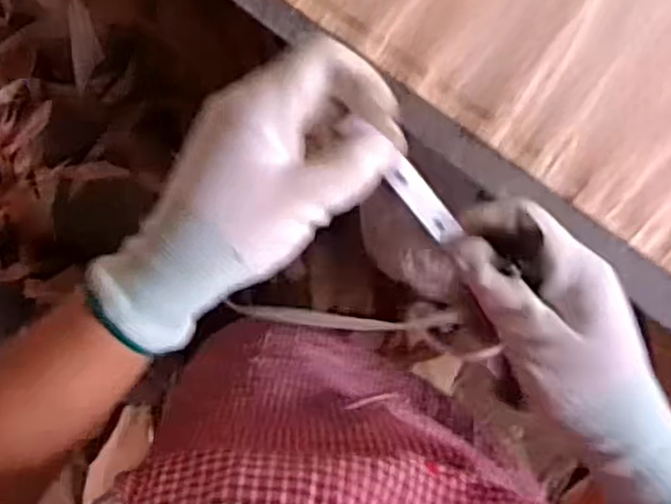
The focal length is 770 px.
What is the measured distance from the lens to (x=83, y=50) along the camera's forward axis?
1355 millimetres

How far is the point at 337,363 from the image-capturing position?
81.6 cm

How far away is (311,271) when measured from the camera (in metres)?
1.229

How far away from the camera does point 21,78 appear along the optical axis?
4.431 ft

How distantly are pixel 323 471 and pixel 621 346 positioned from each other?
0.511 feet

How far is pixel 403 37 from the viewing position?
55.9 centimetres

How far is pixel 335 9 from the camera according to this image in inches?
22.09

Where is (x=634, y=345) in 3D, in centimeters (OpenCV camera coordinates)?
(14.2, 4.5, 38.1)

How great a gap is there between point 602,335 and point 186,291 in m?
0.194

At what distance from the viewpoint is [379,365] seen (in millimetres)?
864

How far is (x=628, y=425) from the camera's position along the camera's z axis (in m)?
0.370

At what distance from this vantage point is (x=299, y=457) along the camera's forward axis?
1.104ft

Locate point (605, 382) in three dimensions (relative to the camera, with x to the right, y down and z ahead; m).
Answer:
(0.125, 0.061, 0.369)

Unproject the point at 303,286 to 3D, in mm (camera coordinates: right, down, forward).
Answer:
(-54, 54, 1226)

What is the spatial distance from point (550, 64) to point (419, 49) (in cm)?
9.3

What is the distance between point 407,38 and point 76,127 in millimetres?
978
